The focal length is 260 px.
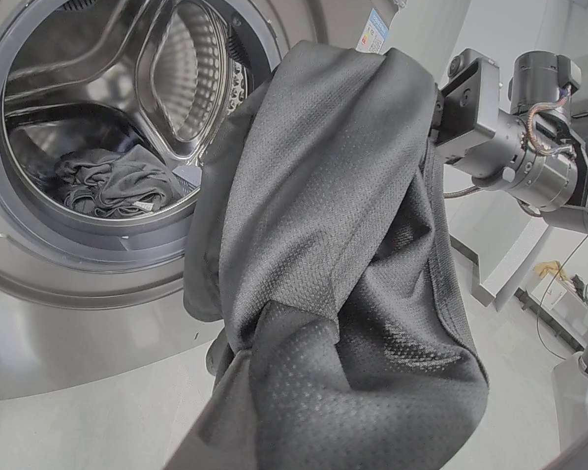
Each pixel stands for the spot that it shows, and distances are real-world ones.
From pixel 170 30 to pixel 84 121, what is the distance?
0.776ft

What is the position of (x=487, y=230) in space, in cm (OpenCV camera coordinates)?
(182.1, -1.4, 211.2)

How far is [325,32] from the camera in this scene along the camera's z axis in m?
0.25

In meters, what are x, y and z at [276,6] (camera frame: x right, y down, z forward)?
(-0.010, -0.228, 0.196)

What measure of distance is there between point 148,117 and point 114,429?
0.59m

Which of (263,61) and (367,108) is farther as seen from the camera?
(263,61)

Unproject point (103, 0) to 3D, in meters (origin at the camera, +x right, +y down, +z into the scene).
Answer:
(-0.286, -0.365, 0.227)

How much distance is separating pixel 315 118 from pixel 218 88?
1.668ft

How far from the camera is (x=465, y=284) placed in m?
1.67

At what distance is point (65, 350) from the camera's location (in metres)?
0.26

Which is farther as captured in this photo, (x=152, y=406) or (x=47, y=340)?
(x=152, y=406)

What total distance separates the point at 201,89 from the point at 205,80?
22 mm

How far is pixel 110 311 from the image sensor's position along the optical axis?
285 millimetres

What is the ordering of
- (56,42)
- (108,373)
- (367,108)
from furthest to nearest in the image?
(108,373)
(56,42)
(367,108)

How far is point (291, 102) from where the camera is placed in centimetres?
12.4

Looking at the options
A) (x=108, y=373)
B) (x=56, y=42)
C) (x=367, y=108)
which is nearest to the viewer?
(x=367, y=108)

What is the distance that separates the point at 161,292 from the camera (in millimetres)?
334

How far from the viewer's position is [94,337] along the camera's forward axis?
0.29m

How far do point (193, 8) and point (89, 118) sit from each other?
0.29 metres

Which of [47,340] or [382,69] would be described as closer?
[382,69]

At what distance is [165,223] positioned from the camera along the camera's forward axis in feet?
1.07

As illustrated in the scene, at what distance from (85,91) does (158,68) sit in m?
0.14

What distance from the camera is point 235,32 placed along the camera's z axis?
0.21 metres
